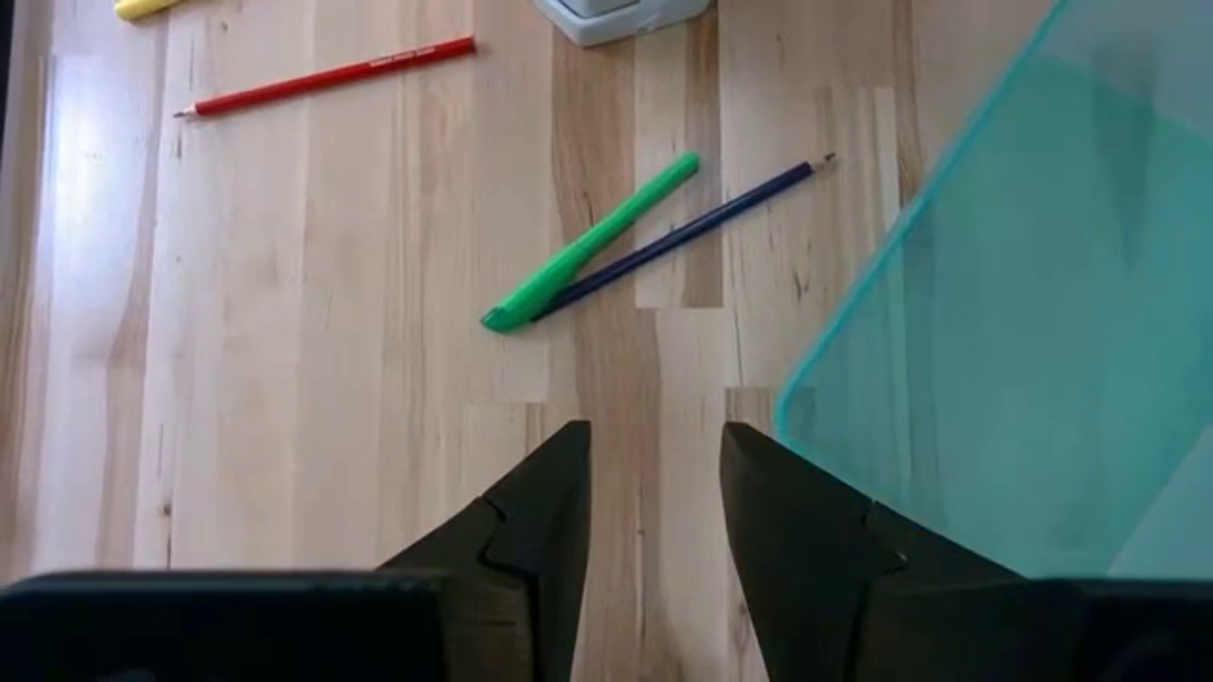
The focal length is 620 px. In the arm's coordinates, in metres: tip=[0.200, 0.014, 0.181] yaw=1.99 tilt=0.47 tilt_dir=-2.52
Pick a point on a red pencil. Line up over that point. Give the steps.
Red pencil: at (457, 48)
Going straight down, the gripper lands at: (672, 429)
Offset right in the image: about -0.112 m
Offset up in the image: about 0.202 m
Image right, in the arm's axes = (cos(yaw), sin(yaw)) = (cos(1.99), sin(1.99)) = (-0.407, 0.913)
Image up, in the arm's axes = (-sin(yaw), cos(yaw)) = (-0.913, -0.407)
Move = offset right * image right + offset up * image up = -0.112 * (-0.407, 0.913) + 0.202 * (-0.913, -0.407) = (-0.139, -0.184) m
Target = tip + move = (0.200, 0.014) + (-0.139, -0.184) = (0.061, -0.170) m
Distance to move = sqrt((-0.139)^2 + (-0.184)^2) = 0.231 m
Lined up already (within 0.02 m)? 0.231 >= 0.02, so no
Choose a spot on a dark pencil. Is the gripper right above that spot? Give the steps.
Dark pencil: at (793, 177)
Going straight down, the gripper lands at: (672, 429)
Offset right in the image: about 0.062 m
Offset up in the image: about 0.126 m
Image right, in the arm's axes = (cos(yaw), sin(yaw)) = (cos(1.99), sin(1.99)) = (-0.407, 0.913)
Image up, in the arm's axes = (-sin(yaw), cos(yaw)) = (-0.913, -0.407)
Move = offset right * image right + offset up * image up = 0.062 * (-0.407, 0.913) + 0.126 * (-0.913, -0.407) = (-0.140, 0.005) m
Target = tip + move = (0.200, 0.014) + (-0.140, 0.005) = (0.060, 0.019) m
Distance to move = sqrt((-0.140)^2 + 0.005^2) = 0.140 m
Lined up (within 0.02 m)? 0.140 >= 0.02, so no
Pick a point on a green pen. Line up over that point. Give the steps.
Green pen: at (524, 304)
Going straight down, the gripper lands at: (672, 429)
Offset right in the image: about -0.073 m
Offset up in the image: about 0.062 m
Image right, in the arm's axes = (cos(yaw), sin(yaw)) = (cos(1.99), sin(1.99)) = (-0.407, 0.913)
Image up, in the arm's axes = (-sin(yaw), cos(yaw)) = (-0.913, -0.407)
Move = offset right * image right + offset up * image up = -0.073 * (-0.407, 0.913) + 0.062 * (-0.913, -0.407) = (-0.027, -0.092) m
Target = tip + move = (0.200, 0.014) + (-0.027, -0.092) = (0.173, -0.078) m
Distance to move = sqrt((-0.027)^2 + (-0.092)^2) = 0.096 m
Lined up already (within 0.02 m)? 0.096 >= 0.02, so no
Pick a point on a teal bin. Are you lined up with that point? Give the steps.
Teal bin: at (995, 396)
Going straight down, the gripper lands at: (672, 429)
Offset right in the image: about 0.155 m
Offset up in the image: about 0.015 m
Image right, in the arm's axes = (cos(yaw), sin(yaw)) = (cos(1.99), sin(1.99)) = (-0.407, 0.913)
Image up, in the arm's axes = (-sin(yaw), cos(yaw)) = (-0.913, -0.407)
Move = offset right * image right + offset up * image up = 0.155 * (-0.407, 0.913) + 0.015 * (-0.913, -0.407) = (-0.077, 0.135) m
Target = tip + move = (0.200, 0.014) + (-0.077, 0.135) = (0.123, 0.149) m
Distance to move = sqrt((-0.077)^2 + 0.135^2) = 0.155 m
Lined up (within 0.02 m)? 0.155 >= 0.02, so no
